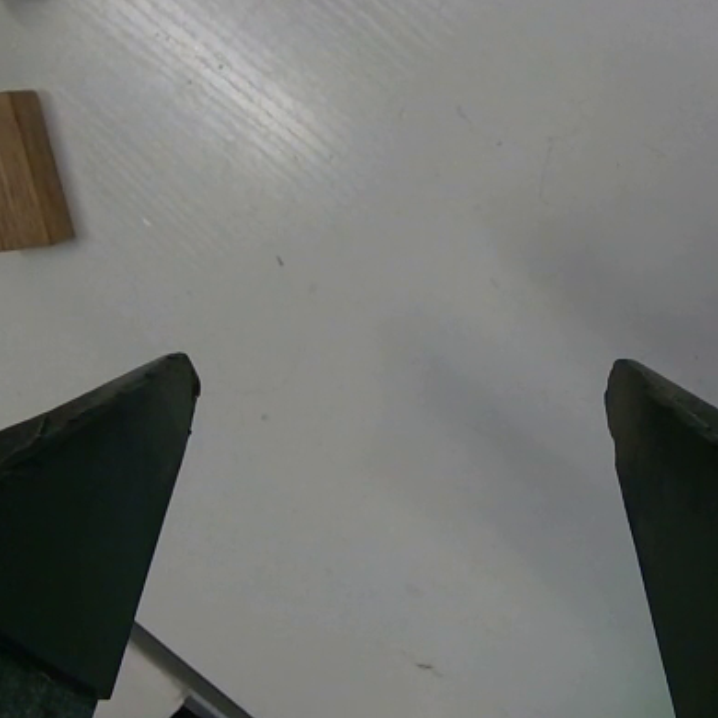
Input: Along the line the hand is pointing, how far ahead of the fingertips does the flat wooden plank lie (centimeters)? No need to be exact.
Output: 13 centimetres
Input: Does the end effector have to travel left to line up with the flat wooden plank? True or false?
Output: True
